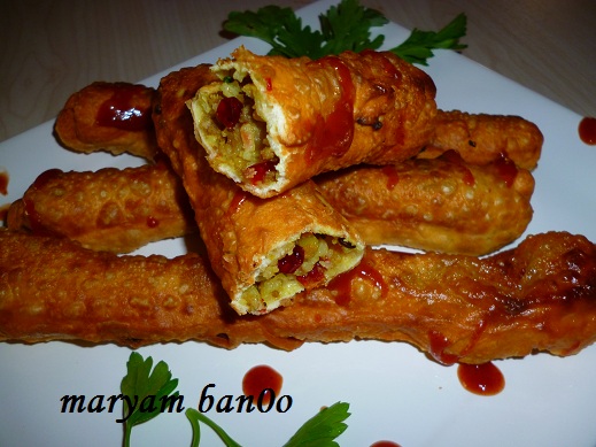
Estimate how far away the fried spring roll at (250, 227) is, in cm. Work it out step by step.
Endpoints: (191, 67), (300, 293)
Actual size ~ 11.2 cm
Size in the image = sqrt((300 - 191)**2 + (293 - 67)**2) = 251 px
Focal length ~ 480 px
Depth = focal length * actual size / size in the image = 480 * 11.2 / 251 = 21.4 cm
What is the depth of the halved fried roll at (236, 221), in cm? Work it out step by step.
Endpoints: (189, 68), (302, 292)
Actual size ~ 11.2 cm
Size in the image = sqrt((302 - 189)**2 + (292 - 68)**2) = 251 px
Depth = focal length * actual size / size in the image = 480 * 11.2 / 251 = 21.4 cm
